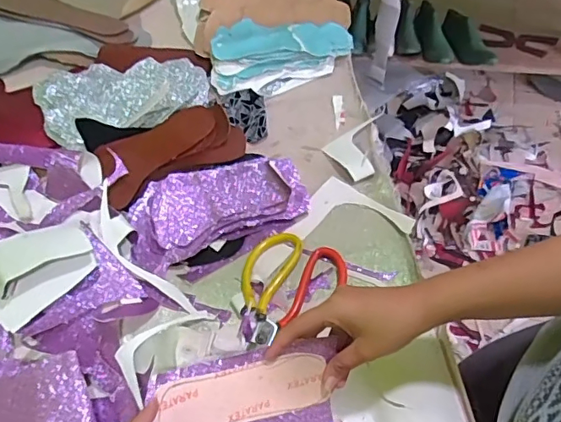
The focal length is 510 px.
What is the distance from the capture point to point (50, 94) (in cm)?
70.9

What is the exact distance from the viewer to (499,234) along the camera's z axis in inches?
56.29

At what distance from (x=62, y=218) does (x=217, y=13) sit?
1.281 ft

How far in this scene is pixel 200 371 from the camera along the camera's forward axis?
1.447ft

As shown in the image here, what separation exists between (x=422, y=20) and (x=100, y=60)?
1043 mm

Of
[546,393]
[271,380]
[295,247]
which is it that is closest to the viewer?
[546,393]

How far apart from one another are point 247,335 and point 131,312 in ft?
0.44

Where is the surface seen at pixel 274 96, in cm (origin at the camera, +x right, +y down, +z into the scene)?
(-0.8, -16.1, 74.4)

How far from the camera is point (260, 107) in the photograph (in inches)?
28.29

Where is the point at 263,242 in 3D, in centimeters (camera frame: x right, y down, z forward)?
(-2.0, 3.8, 60.9)

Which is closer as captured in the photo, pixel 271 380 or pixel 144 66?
pixel 271 380

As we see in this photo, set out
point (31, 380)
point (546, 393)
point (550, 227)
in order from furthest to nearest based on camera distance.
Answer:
1. point (550, 227)
2. point (31, 380)
3. point (546, 393)

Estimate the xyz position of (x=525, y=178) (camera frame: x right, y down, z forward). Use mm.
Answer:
(726, -96, 1508)

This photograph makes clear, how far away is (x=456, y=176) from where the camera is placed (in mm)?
1545

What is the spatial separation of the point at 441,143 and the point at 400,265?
1108 mm

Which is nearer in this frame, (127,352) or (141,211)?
(127,352)

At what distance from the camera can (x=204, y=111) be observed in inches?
26.54

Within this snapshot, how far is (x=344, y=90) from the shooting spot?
73.5 centimetres

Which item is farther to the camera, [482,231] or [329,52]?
[482,231]

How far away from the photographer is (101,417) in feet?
1.66

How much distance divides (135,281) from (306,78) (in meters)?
0.38

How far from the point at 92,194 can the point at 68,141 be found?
0.12 metres

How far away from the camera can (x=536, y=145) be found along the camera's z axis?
1.58 metres
